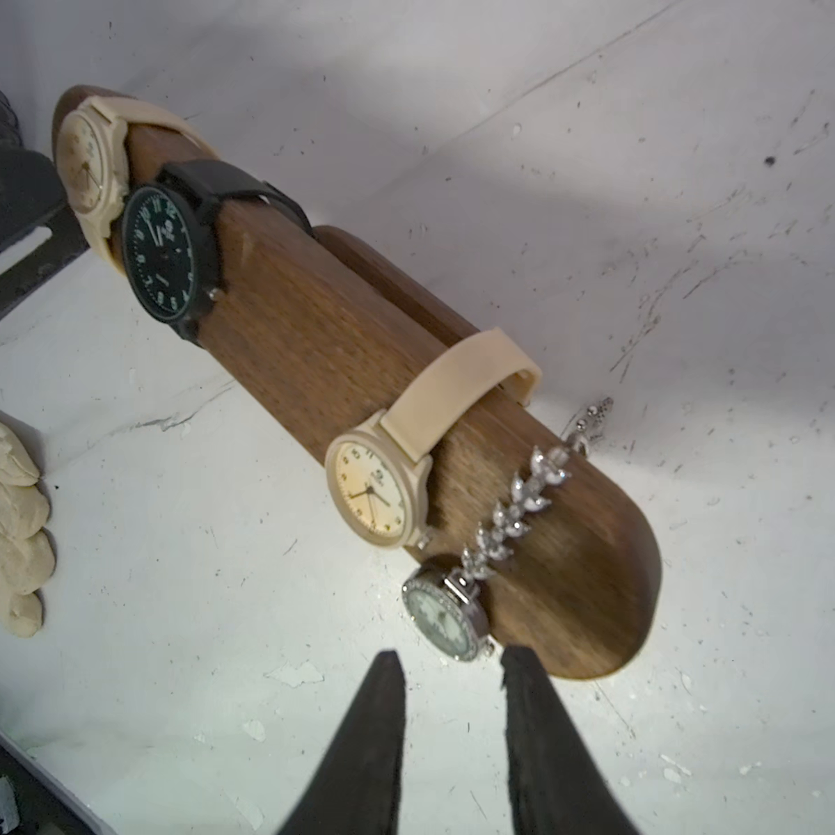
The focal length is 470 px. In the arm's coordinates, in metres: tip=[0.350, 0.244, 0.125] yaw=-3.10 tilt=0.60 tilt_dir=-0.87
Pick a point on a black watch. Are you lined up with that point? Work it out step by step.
Black watch: pixel (172, 256)
Spot straight below the gripper: (487, 628)
Offset right in the image ≈ -0.098 m
Offset up in the image ≈ 0.093 m
Image right, in the arm's axes = (cos(yaw), sin(yaw)) = (cos(-3.10), sin(-3.10)) = (-0.999, -0.042)
Image up, in the arm's axes = (-sin(yaw), cos(yaw)) = (0.042, -0.999)
Move = offset right × image right + offset up × image up = -0.098 × (-0.999, -0.042) + 0.093 × (0.042, -0.999) = (0.102, -0.089) m
Target = tip + move = (0.350, 0.244) + (0.102, -0.089) = (0.452, 0.155) m
Length of the move = √(0.102² + (-0.089)²) = 0.135 m
Lined up (within 0.02 m)? 0.135 ≥ 0.02, so no
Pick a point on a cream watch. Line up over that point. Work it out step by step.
Cream watch: pixel (376, 462)
Spot straight below the gripper: (487, 628)
Offset right in the image ≈ -0.027 m
Offset up in the image ≈ 0.037 m
Image right, in the arm's axes = (cos(yaw), sin(yaw)) = (cos(-3.10), sin(-3.10)) = (-0.999, -0.042)
Image up, in the arm's axes = (-sin(yaw), cos(yaw)) = (0.042, -0.999)
Move = offset right × image right + offset up × image up = -0.027 × (-0.999, -0.042) + 0.037 × (0.042, -0.999) = (0.029, -0.036) m
Target = tip + move = (0.350, 0.244) + (0.029, -0.036) = (0.379, 0.208) m
Length of the move = √(0.029² + (-0.036)²) = 0.046 m
Lined up before the move (within 0.02 m)? 0.046 ≥ 0.02, so no
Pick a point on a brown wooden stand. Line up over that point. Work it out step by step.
Brown wooden stand: pixel (321, 325)
Spot straight below the gripper: (487, 628)
Offset right in the image ≈ -0.050 m
Offset up in the image ≈ 0.072 m
Image right, in the arm's axes = (cos(yaw), sin(yaw)) = (cos(-3.10), sin(-3.10)) = (-0.999, -0.042)
Image up, in the arm's axes = (-sin(yaw), cos(yaw)) = (0.042, -0.999)
Move = offset right × image right + offset up × image up = -0.050 × (-0.999, -0.042) + 0.072 × (0.042, -0.999) = (0.053, -0.070) m
Target = tip + move = (0.350, 0.244) + (0.053, -0.070) = (0.403, 0.174) m
Length of the move = √(0.053² + (-0.070)²) = 0.088 m
Lined up before the move (within 0.02 m)? 0.088 ≥ 0.02, so no
